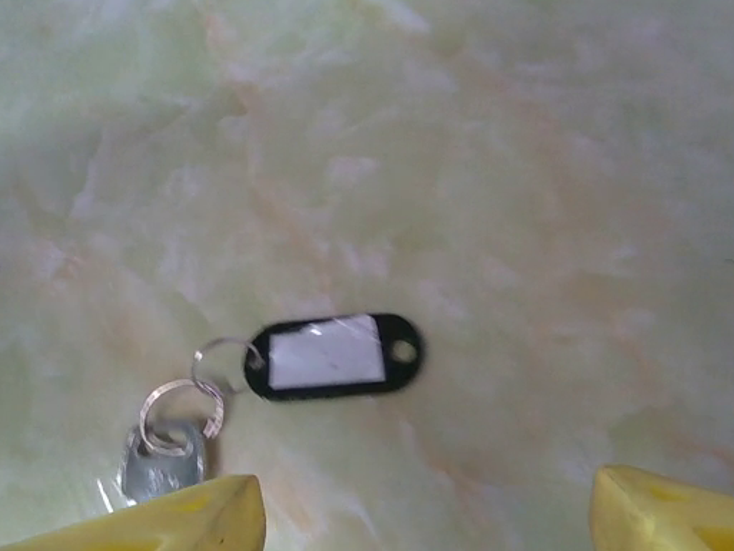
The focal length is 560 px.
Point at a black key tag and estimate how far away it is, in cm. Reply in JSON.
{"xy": [362, 354], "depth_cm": 15.0}
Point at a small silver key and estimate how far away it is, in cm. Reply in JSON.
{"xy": [149, 475], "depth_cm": 14.6}
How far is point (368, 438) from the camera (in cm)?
14.5
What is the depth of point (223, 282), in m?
0.163
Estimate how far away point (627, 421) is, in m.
0.142
